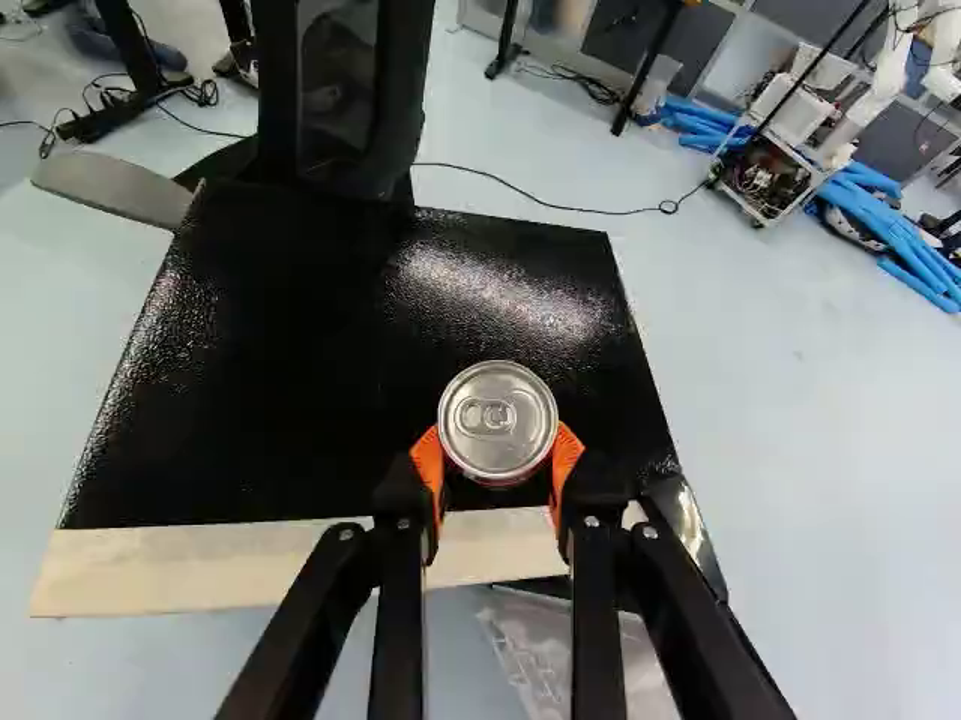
Quick one: is the can near x=499, y=408 under 30 millimetres wide?
A: Yes
B: No
B

